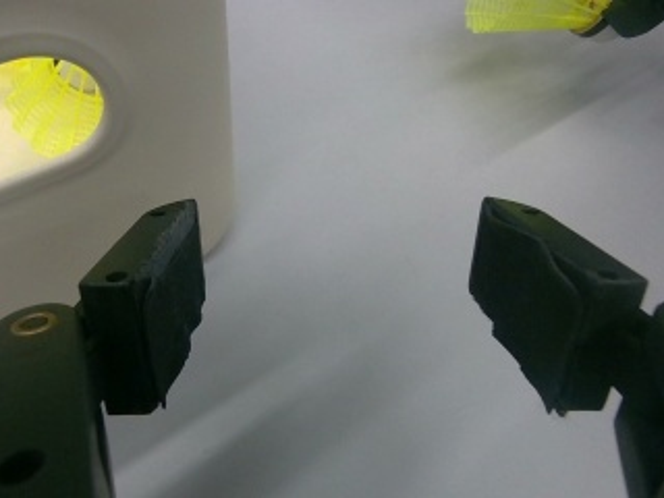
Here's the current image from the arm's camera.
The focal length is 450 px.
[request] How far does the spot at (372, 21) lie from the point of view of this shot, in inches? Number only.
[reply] 11.6
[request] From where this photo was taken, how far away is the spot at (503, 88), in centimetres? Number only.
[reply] 27.1
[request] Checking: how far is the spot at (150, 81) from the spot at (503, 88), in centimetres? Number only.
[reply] 22.9
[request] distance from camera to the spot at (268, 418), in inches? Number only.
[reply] 6.1
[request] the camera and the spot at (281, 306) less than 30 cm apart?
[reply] yes
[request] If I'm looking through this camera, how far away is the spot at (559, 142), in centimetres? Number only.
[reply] 25.0
